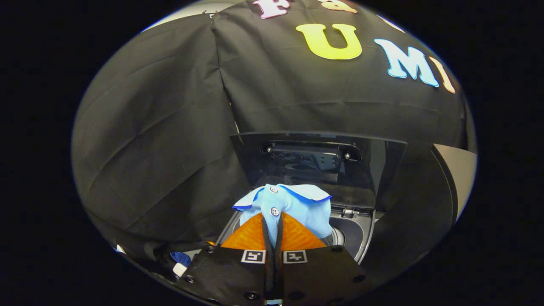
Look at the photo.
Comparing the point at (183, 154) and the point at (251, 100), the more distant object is the point at (251, 100).
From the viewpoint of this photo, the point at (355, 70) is 46.0 cm away.
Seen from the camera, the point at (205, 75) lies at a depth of 52.1 cm.
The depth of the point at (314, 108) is 66.2 cm.
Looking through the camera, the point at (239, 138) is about 30.1 cm away.
